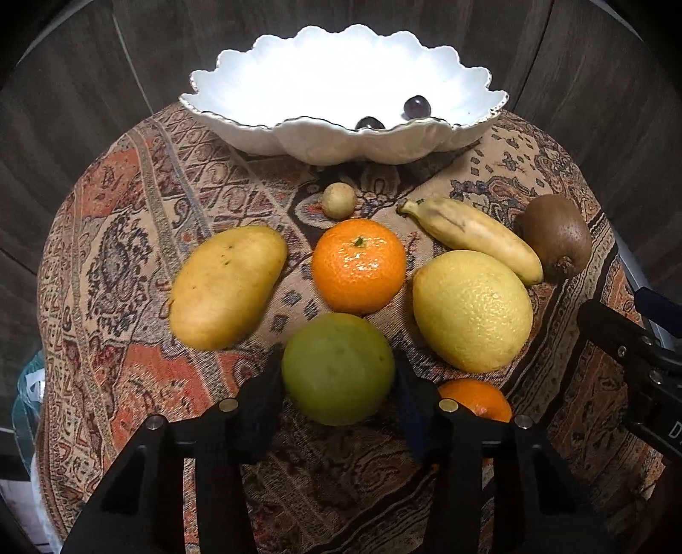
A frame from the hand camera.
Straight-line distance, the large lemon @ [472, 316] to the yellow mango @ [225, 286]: 10.6cm.
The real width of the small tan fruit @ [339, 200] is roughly 2.2cm.
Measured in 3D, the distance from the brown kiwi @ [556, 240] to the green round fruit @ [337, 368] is 15.2cm.
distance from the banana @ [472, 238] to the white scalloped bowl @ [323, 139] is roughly 9.9cm
